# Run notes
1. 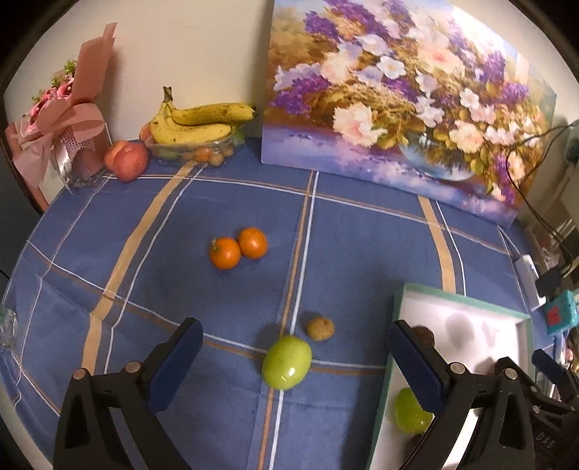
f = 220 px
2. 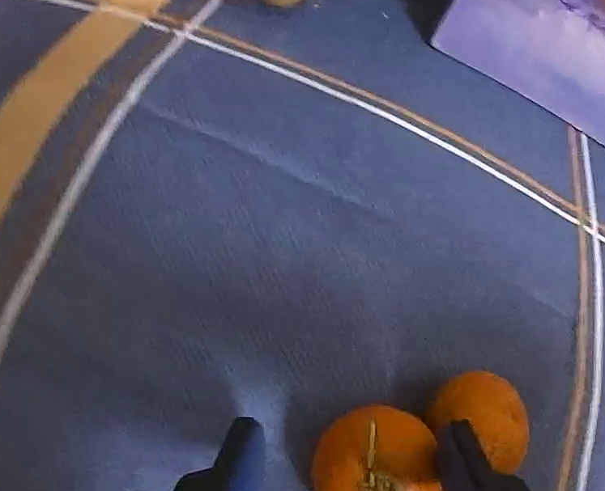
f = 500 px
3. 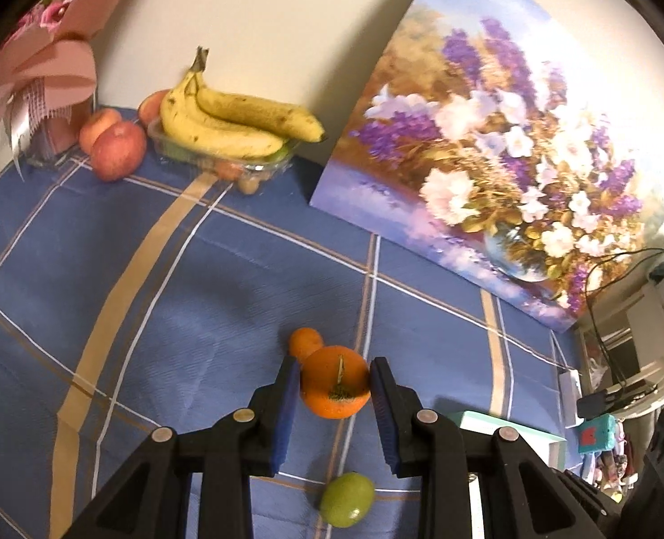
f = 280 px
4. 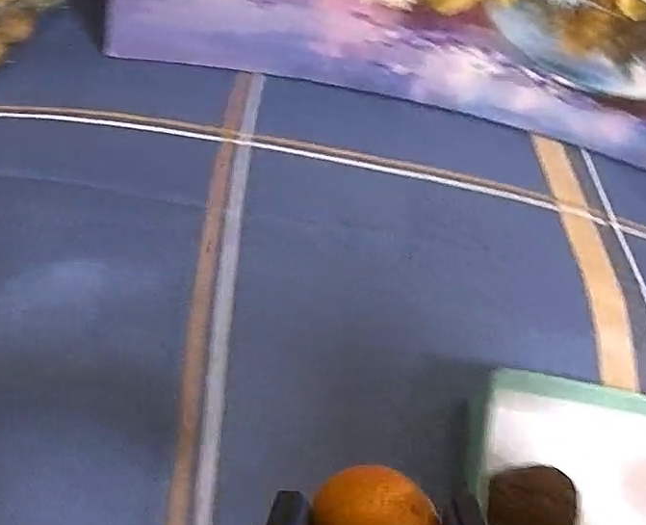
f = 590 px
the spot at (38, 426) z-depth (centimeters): 20.7
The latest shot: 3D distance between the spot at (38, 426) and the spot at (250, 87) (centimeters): 23.2
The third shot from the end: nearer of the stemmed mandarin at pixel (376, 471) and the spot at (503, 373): stemmed mandarin at pixel (376, 471)
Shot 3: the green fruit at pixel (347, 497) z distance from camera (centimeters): 14.9
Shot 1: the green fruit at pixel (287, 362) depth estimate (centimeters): 16.6
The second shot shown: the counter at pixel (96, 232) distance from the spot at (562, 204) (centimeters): 19.1
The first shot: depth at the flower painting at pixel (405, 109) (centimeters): 25.7
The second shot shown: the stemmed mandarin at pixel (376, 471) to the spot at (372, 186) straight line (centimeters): 10.2
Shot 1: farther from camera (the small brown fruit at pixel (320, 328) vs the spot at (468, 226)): spot at (468, 226)
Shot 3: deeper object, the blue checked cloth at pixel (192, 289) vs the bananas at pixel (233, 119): bananas
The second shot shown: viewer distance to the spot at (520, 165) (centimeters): 20.7
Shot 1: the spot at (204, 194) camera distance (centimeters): 30.7
